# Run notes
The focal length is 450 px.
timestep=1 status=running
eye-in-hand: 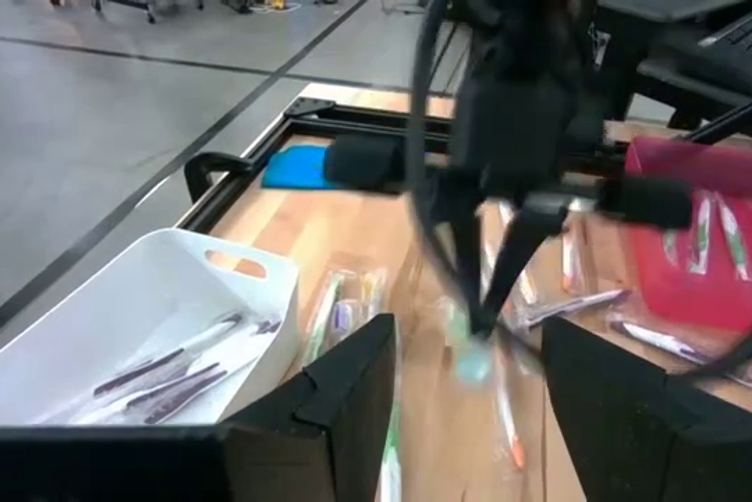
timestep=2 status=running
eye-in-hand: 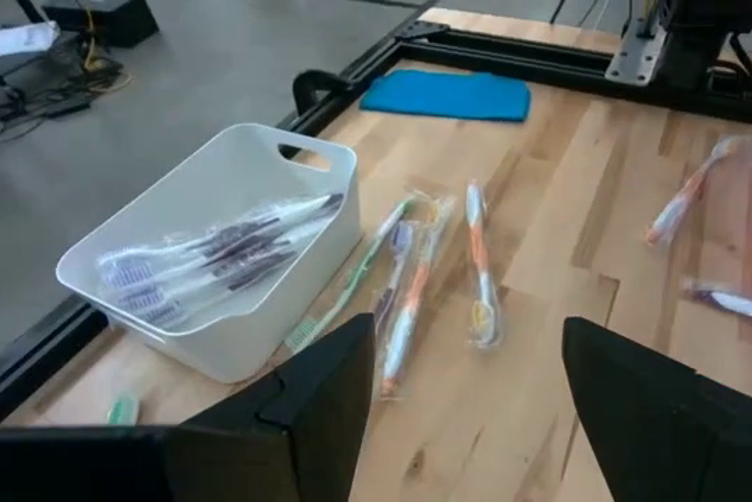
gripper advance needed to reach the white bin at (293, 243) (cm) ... 24.5
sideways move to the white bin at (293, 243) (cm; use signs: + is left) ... +11.9
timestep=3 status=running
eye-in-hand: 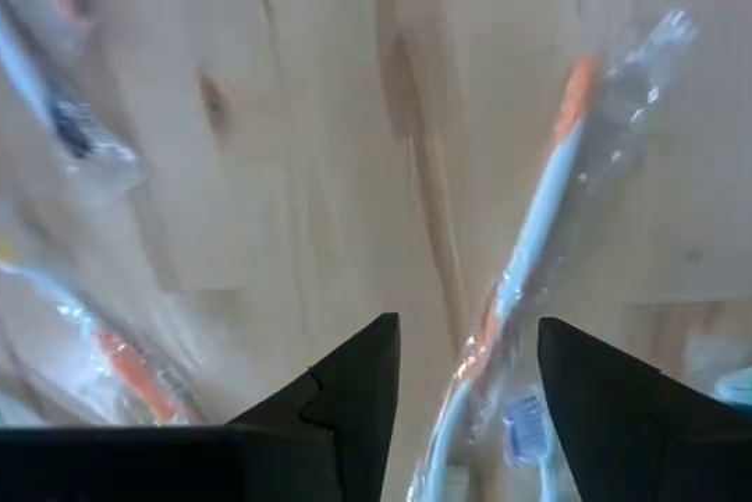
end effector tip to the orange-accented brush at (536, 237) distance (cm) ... 5.0
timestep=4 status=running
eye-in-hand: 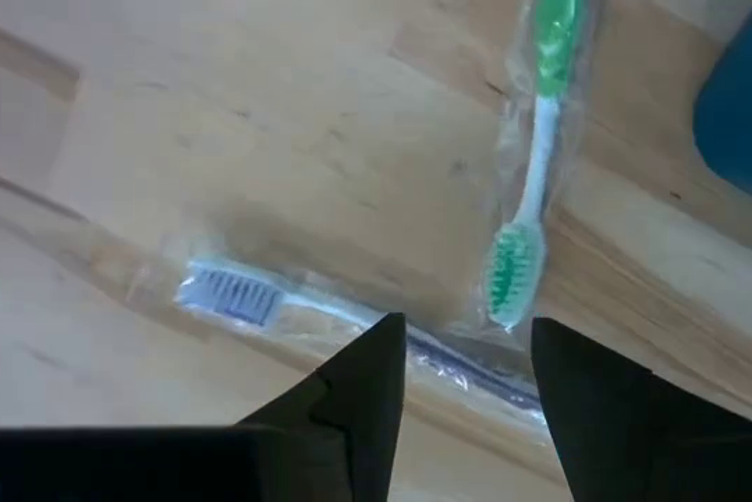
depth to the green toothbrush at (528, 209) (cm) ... 13.3
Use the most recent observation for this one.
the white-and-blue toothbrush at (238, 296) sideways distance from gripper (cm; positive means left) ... +6.8
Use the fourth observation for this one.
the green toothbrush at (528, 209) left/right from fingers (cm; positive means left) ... -1.9
